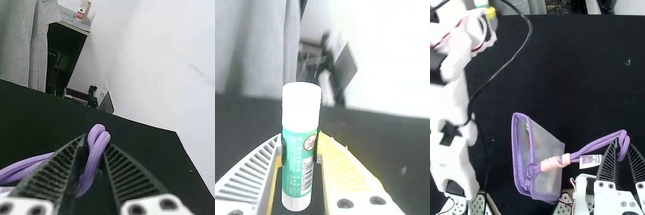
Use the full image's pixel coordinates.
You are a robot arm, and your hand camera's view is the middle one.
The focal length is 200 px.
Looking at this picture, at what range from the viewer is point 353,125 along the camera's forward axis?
0.56 m

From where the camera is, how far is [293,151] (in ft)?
0.40

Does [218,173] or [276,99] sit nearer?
[218,173]

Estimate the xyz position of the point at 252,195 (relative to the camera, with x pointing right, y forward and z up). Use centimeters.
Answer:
(-2.8, 8.2, -3.6)

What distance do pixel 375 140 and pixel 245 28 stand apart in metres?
0.42

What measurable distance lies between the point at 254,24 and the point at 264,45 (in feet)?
0.16

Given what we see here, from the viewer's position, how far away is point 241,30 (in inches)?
17.31

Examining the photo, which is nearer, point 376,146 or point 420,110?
point 376,146

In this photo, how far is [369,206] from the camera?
7.6 cm

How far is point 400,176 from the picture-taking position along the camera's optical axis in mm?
513

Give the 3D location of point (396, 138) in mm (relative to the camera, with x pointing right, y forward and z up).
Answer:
(209, 594, -87)

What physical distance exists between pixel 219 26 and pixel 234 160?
10.96 inches

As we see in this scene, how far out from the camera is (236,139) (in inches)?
16.44

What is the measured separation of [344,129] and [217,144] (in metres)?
0.30

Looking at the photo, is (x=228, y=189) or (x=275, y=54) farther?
(x=275, y=54)

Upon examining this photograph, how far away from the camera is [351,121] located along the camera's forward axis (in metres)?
0.57

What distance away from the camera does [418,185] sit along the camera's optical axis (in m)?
0.52
